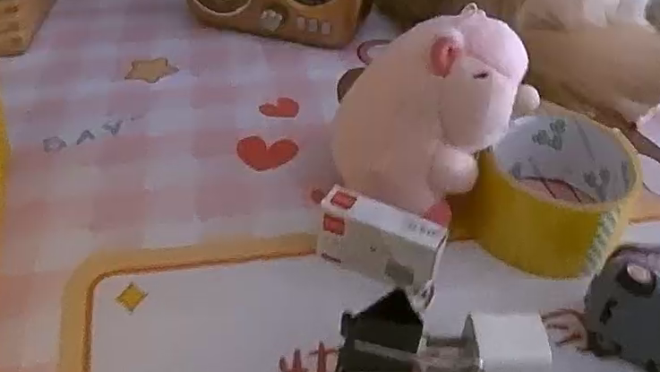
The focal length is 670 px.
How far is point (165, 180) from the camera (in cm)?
32.7
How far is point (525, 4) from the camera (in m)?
0.433
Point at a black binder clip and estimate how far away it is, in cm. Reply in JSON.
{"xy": [380, 353], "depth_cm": 22.9}
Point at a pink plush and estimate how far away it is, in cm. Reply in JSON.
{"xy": [438, 107], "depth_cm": 27.6}
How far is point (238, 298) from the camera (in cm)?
27.3
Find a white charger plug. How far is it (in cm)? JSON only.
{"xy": [510, 355], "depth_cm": 23.4}
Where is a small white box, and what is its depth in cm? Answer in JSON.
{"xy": [384, 246], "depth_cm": 27.6}
